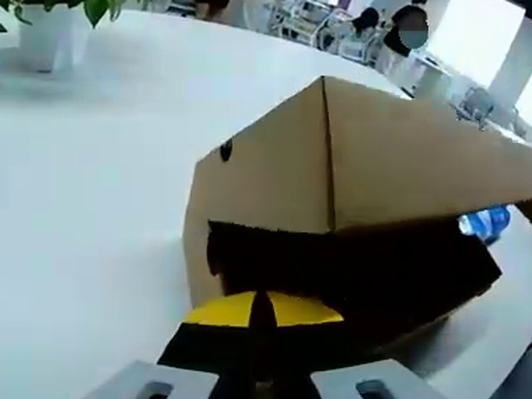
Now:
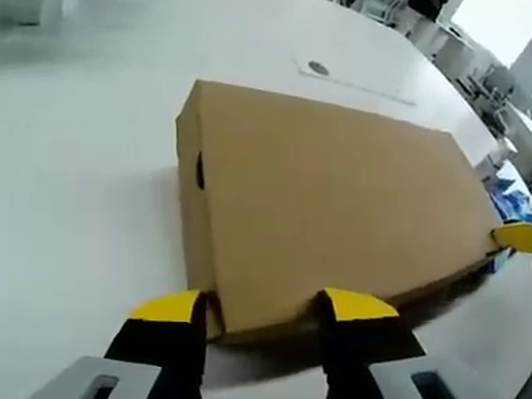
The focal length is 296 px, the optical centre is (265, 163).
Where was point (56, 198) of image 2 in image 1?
[86, 205]
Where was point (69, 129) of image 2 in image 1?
[91, 156]
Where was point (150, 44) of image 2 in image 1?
[150, 91]
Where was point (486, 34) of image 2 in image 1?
[462, 58]
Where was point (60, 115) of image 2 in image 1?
[83, 146]
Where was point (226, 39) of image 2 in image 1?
[213, 87]
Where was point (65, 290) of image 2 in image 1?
[95, 272]
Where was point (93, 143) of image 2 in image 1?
[112, 166]
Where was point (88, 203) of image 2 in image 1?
[113, 209]
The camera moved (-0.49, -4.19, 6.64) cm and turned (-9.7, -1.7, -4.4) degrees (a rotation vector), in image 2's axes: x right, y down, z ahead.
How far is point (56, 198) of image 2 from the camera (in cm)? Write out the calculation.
Match in image 1: (86, 205)
Lens distortion: too large to triangulate
Depth: about 18.7 cm
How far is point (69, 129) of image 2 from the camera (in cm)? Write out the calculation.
Match in image 1: (91, 156)
Lens distortion: too large to triangulate
Depth: about 23.0 cm
